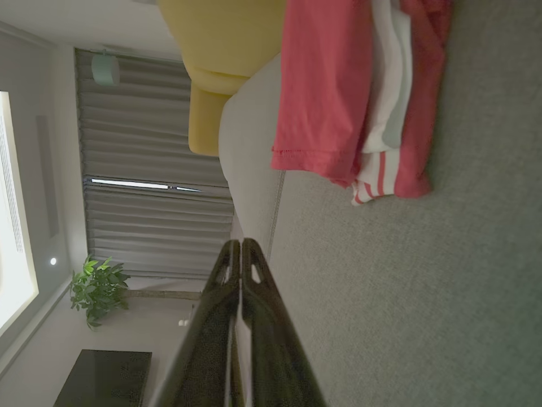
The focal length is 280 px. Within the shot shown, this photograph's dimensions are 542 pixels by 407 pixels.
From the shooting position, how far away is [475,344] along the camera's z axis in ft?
0.404

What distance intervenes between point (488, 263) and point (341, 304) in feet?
0.354

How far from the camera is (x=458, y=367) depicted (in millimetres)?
127

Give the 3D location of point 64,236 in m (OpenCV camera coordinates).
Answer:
(-2.886, 0.443, 3.538)

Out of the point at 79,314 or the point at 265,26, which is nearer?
the point at 265,26

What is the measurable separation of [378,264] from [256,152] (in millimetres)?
545

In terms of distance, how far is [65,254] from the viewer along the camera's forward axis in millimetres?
3586

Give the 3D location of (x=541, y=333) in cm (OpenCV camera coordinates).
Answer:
(9.8, 4.7, 10.3)

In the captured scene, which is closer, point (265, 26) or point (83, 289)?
point (265, 26)

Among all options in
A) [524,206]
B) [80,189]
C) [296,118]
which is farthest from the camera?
[80,189]

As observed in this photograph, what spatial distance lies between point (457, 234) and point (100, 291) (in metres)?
3.654

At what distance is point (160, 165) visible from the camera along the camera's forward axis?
3.594 meters

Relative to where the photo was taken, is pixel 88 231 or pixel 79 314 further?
pixel 88 231

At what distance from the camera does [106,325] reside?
2963 millimetres

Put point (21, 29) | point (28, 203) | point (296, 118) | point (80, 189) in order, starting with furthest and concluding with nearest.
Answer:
point (80, 189) > point (28, 203) > point (21, 29) > point (296, 118)

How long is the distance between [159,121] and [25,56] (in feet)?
4.772

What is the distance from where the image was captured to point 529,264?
0.362 ft

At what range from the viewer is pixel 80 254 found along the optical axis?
366.2cm

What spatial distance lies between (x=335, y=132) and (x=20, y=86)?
3632 millimetres

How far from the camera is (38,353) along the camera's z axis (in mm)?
2403

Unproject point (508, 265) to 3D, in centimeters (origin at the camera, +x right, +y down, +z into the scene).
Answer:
(9.4, 2.5, 11.6)

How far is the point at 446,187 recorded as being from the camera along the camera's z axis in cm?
14.6

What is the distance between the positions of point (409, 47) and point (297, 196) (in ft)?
0.656
